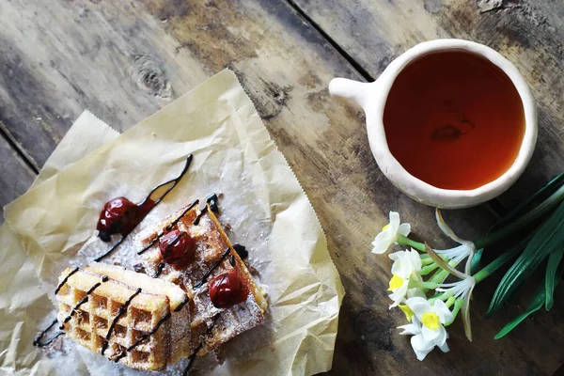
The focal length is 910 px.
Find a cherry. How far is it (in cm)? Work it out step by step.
Position in the image: (117, 218)
Opposite edges: (98, 235), (133, 203)
Apparent size = sqrt((133 - 98)^2 + (235 - 203)^2) = 47 px
Real size ≈ 2.9 cm
Depth = focal length * real size / apparent size = 910 * 2.9 / 47 = 56.1 cm
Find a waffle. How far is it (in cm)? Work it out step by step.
Position in the image: (195, 274)
Opposite edges: (175, 215), (233, 336)
Apparent size = sqrt((233 - 175)^2 + (336 - 215)^2) = 134 px
Real size ≈ 7.9 cm
Depth = focal length * real size / apparent size = 910 * 7.9 / 134 = 53.6 cm
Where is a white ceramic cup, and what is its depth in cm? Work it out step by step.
Position in the image: (378, 133)
Opposite edges: (329, 85), (526, 162)
Apparent size = sqrt((526 - 329)^2 + (162 - 85)^2) = 212 px
Real size ≈ 11.4 cm
Depth = focal length * real size / apparent size = 910 * 11.4 / 212 = 48.9 cm
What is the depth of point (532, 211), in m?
0.519
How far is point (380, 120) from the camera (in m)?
0.496
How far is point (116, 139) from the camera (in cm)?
56.3
